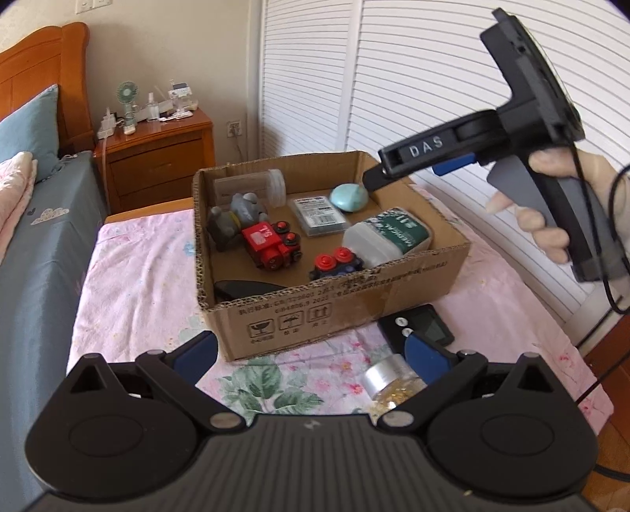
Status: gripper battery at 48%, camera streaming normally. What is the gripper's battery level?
48%
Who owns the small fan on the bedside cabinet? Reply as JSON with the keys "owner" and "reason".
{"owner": null, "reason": "The photo doesn't show who owns the fan."}
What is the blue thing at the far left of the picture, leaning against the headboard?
A pillow or cushion
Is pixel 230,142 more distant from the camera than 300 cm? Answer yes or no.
no
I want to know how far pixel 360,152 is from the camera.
43 cm
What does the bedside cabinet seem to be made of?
Wood
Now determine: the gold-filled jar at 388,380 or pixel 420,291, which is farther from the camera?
pixel 420,291
